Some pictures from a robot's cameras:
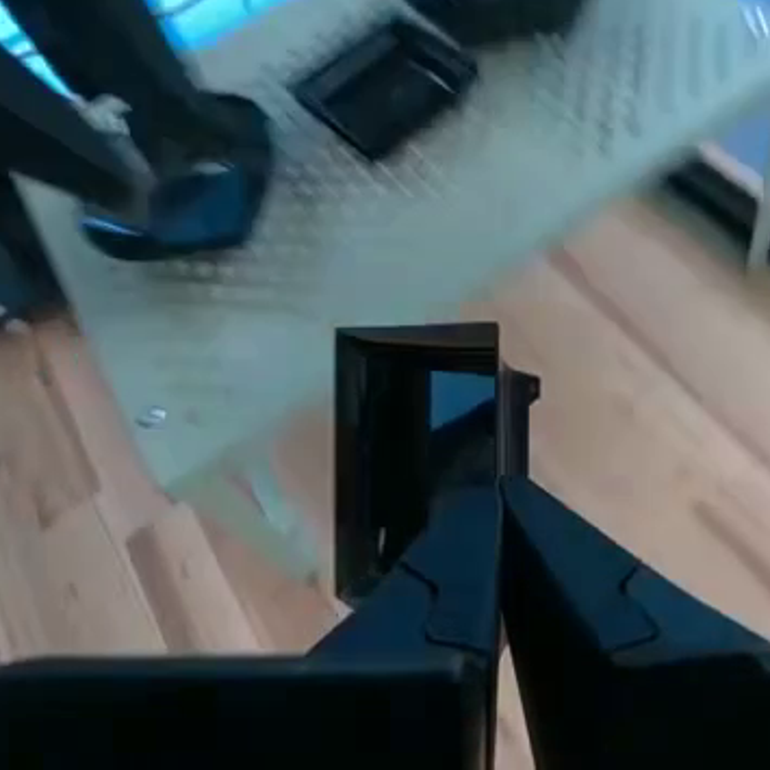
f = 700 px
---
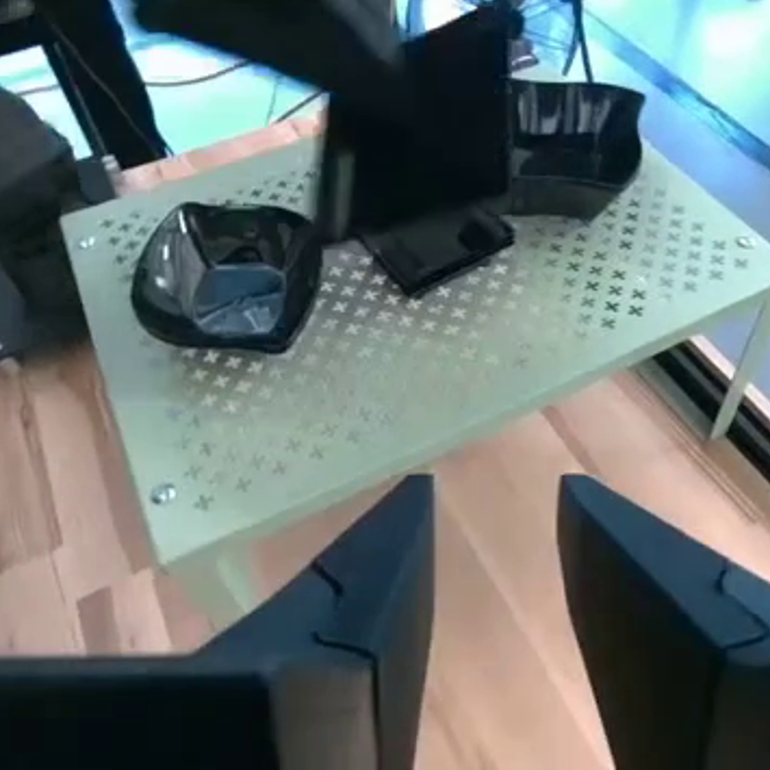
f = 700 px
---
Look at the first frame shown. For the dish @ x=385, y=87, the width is 7cm.
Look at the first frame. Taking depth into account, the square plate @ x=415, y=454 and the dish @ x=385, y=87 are 22cm apart.
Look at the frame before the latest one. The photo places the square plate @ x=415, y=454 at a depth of 14cm.
